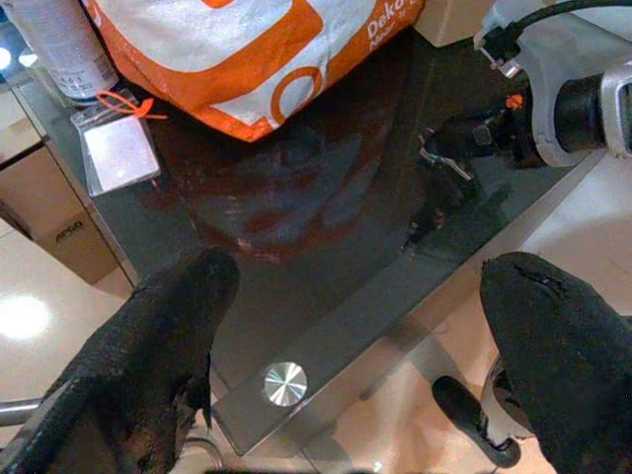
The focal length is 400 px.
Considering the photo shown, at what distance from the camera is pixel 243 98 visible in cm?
32.0

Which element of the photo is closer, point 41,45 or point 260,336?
point 260,336

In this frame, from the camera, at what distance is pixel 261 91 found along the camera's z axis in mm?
321

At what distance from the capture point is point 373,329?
288 mm

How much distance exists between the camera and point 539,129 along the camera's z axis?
0.820ft

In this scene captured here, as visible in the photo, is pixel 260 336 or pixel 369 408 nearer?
pixel 260 336

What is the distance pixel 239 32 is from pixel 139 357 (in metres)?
0.272

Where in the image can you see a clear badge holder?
[116,148]

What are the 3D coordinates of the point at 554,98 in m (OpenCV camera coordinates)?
(0.146, -0.090, 0.242)

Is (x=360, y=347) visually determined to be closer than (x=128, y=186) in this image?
Yes

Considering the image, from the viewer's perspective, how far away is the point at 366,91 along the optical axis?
399mm

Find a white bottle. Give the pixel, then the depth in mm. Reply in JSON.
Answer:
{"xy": [59, 49], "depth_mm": 334}

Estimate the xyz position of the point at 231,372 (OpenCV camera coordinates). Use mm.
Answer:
(-59, 89, 275)

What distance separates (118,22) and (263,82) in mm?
106

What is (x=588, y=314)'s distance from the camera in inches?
2.75

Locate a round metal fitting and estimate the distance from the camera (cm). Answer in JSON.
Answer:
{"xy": [285, 384], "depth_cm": 27.0}

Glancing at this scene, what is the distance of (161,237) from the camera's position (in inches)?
12.71

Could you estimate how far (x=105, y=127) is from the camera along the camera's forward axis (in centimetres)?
36.6

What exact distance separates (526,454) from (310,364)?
64.5 centimetres

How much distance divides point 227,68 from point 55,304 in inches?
31.26
